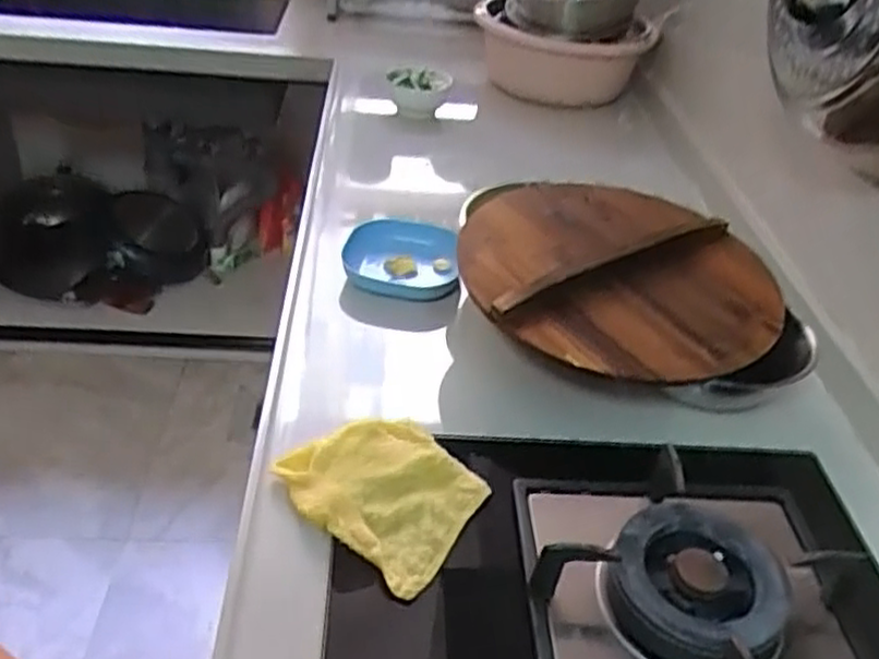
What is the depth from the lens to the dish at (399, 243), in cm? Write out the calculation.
Edges: (341, 254), (458, 271)
Real span across the view: about 14.7 cm
Apparent span = sqrt((458 - 341)^2 + (271 - 254)^2) = 118 px
Focal length: about 800 px
Distance from the camera = focal length * real span / apparent span = 800 * 14.7 / 118 = 99.7 cm
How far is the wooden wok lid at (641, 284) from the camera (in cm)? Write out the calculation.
Edges: (458, 242), (785, 325)
Real span across the view: about 34.5 cm
Apparent span = sqrt((785 - 458)^2 + (325 - 242)^2) = 337 px
Distance from the camera = focal length * real span / apparent span = 800 * 34.5 / 337 = 81.9 cm
